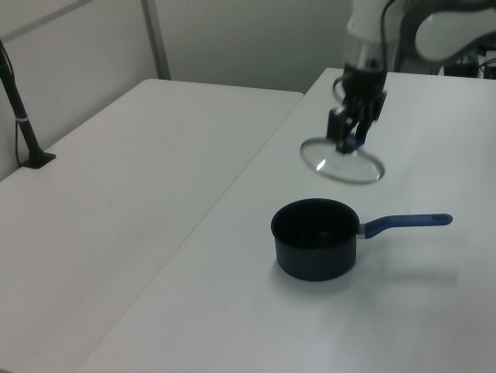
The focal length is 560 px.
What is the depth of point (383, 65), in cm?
91.0
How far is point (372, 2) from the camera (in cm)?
84.1
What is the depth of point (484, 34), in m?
0.773
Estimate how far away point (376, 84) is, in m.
0.938
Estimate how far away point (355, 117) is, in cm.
98.6
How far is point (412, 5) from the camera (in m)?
0.799
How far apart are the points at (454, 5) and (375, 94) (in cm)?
22.3
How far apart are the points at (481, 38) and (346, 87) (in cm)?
24.8
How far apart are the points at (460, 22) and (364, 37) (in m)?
0.166
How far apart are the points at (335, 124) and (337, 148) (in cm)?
6.8
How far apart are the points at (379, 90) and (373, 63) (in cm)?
6.7
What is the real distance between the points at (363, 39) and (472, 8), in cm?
18.3
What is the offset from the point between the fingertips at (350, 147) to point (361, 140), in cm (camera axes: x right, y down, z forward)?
2.2, -1.4, 1.1
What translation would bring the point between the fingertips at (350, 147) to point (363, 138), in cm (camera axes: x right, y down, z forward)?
2.7, -1.6, 0.5
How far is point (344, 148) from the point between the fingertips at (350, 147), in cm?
3.7
